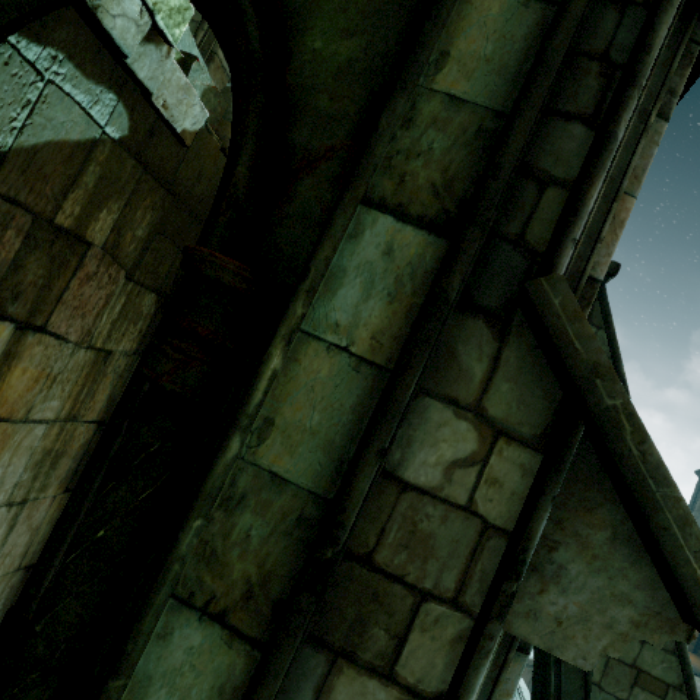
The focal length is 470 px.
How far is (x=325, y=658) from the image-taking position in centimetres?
148

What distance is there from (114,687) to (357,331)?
53.3 inches

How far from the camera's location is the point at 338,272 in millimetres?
1627

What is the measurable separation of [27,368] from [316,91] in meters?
4.13

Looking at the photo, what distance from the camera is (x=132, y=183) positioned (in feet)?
15.7

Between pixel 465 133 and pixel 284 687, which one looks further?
pixel 465 133

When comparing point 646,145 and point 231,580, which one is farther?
point 646,145

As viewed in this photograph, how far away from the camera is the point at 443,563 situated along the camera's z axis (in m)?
1.48

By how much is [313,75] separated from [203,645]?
2.05 metres

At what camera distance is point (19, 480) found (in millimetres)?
5031

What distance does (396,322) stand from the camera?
5.14 feet

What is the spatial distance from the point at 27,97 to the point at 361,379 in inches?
144

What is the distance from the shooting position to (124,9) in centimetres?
376

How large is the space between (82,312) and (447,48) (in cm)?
445

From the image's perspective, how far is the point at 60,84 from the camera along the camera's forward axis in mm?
3762

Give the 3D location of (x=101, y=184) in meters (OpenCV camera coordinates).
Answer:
(-2.26, -1.51, 4.47)

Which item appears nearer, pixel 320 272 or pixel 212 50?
pixel 320 272

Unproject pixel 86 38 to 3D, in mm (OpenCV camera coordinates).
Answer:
(-2017, -2402, 3804)

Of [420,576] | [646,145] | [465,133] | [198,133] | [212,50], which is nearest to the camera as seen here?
[420,576]

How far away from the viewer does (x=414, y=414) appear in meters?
1.56

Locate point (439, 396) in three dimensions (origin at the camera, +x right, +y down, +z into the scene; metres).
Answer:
(0.31, 0.16, 1.56)

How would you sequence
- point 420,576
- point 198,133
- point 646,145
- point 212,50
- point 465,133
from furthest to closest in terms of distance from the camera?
point 212,50 > point 198,133 > point 646,145 > point 465,133 > point 420,576

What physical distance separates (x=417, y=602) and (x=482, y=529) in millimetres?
314
